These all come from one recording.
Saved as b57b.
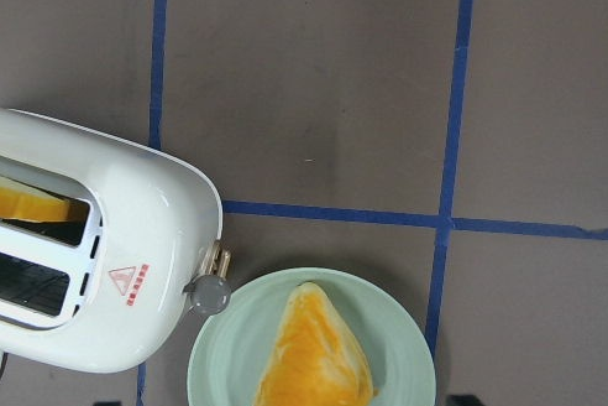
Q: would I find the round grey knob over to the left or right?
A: left
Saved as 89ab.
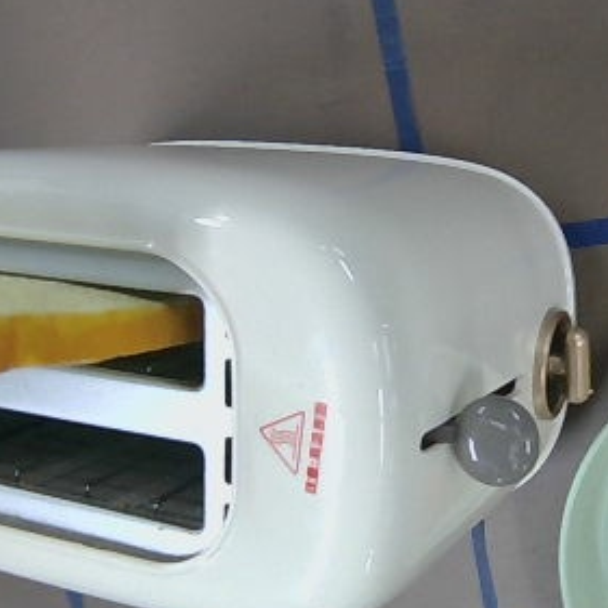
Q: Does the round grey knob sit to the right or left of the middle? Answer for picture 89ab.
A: right
